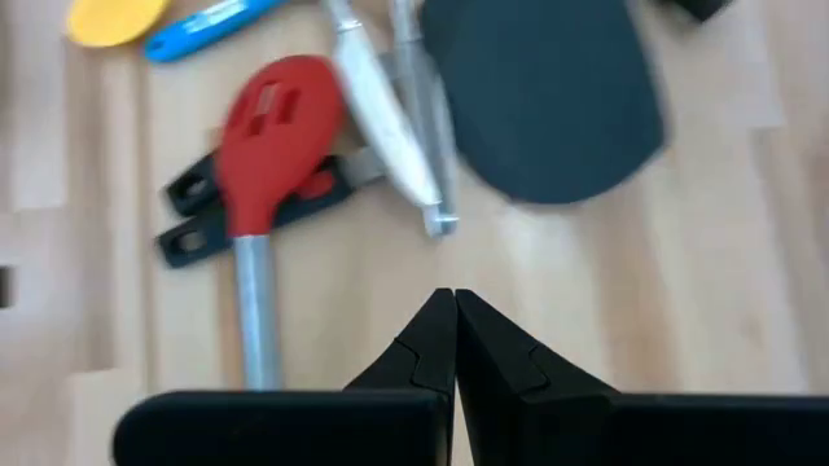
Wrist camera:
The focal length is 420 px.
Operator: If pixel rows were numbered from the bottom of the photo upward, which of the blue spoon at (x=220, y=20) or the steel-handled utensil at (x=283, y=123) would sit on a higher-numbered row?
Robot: The blue spoon.
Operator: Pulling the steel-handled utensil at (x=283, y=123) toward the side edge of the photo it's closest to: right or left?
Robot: Left.
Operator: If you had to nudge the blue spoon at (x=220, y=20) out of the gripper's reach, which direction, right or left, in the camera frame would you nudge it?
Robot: Left.
